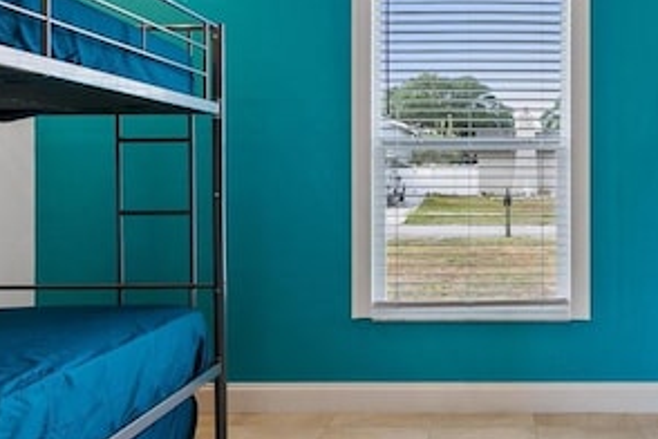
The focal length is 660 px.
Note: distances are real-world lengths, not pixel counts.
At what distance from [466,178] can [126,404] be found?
1.77 meters

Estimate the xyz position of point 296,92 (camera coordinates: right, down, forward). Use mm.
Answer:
(-135, -603, 3153)

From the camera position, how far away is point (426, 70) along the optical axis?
10.1ft

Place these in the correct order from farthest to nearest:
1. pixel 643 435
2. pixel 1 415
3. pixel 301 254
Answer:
pixel 301 254, pixel 643 435, pixel 1 415

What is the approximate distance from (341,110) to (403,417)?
57.5 inches

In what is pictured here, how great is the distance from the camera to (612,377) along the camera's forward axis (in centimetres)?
297

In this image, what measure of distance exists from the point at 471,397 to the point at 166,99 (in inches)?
75.0

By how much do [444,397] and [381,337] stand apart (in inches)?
16.2

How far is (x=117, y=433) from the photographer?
2.03m

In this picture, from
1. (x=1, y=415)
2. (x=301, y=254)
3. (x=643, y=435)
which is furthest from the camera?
(x=301, y=254)

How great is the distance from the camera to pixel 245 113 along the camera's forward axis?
3.20 m

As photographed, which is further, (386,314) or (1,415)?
(386,314)

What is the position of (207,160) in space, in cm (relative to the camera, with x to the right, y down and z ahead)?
(-55, -29, 324)

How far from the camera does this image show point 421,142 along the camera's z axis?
10.2 ft

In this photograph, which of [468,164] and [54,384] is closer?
[54,384]

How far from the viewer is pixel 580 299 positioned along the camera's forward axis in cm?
296

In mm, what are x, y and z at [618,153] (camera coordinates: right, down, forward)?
(1362, -309, 2890)

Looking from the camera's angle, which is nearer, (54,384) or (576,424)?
(54,384)

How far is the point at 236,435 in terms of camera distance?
304 cm

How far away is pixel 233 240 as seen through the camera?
10.7 feet

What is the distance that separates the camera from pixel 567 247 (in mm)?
3002

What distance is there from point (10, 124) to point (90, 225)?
1.86 ft

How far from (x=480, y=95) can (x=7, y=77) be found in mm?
1953
